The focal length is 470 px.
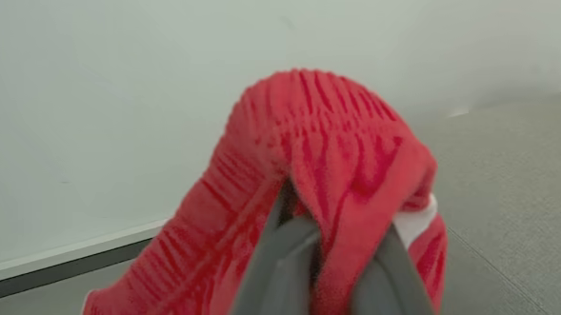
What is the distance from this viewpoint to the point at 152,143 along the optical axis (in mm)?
769

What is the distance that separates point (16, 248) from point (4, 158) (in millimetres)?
168

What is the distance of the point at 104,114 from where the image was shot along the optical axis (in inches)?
27.49

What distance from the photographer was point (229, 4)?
0.696 m

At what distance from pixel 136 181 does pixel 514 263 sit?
58.0 centimetres

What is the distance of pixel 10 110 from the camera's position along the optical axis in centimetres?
62.8

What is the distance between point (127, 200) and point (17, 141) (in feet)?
0.670

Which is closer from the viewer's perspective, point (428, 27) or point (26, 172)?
point (26, 172)

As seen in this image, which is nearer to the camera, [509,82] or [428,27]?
[428,27]

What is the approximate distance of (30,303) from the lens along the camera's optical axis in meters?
0.786

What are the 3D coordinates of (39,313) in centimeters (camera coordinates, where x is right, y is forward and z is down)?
(-37.7, 77.2, 24.5)

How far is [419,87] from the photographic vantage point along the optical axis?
1042mm

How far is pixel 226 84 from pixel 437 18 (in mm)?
492

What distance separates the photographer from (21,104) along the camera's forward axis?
2.069 feet

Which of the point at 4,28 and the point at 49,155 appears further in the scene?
the point at 49,155

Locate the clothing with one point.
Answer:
(316, 136)

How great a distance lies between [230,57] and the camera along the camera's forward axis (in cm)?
75.2

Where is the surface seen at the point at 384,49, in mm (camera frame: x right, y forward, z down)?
(213, 918, -220)
